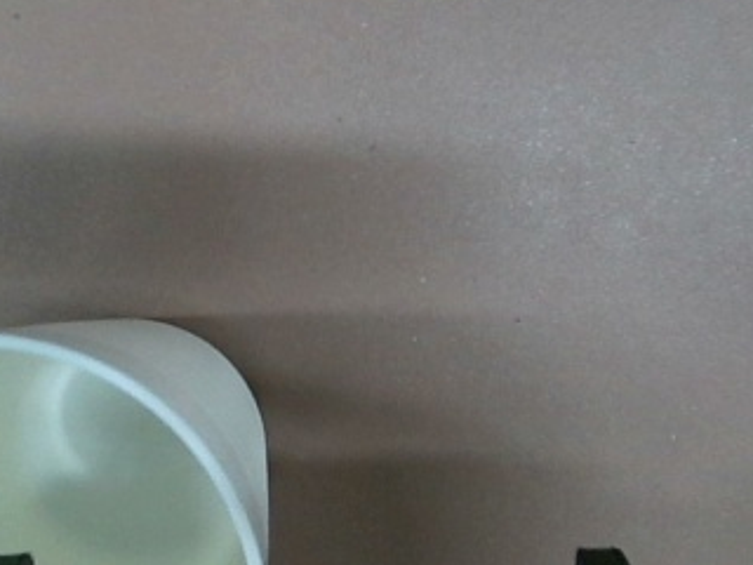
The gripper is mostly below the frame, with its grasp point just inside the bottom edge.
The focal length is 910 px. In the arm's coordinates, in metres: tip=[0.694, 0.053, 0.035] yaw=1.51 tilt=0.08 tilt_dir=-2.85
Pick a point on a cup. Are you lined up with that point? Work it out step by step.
Cup: at (90, 446)
Going straight down, the gripper lands at: (305, 563)
Gap right in the picture ≈ -0.051 m
Gap up in the picture ≈ 0.012 m
Picture right, in the arm's axes = (cos(yaw), sin(yaw)) = (cos(1.51), sin(1.51)) = (0.061, 0.998)
Picture up, in the arm's axes = (-sin(yaw), cos(yaw)) = (-0.998, 0.061)
Move = gap right × picture right + gap up × picture up = -0.051 × (0.061, 0.998) + 0.012 × (-0.998, 0.061) = (-0.015, -0.050) m
Target = tip + move = (0.694, 0.053) + (-0.015, -0.050) = (0.679, 0.003) m
Distance to move = √((-0.015)² + (-0.050)²) = 0.052 m
Lined up (within 0.02 m)? 0.052 ≥ 0.02, so no
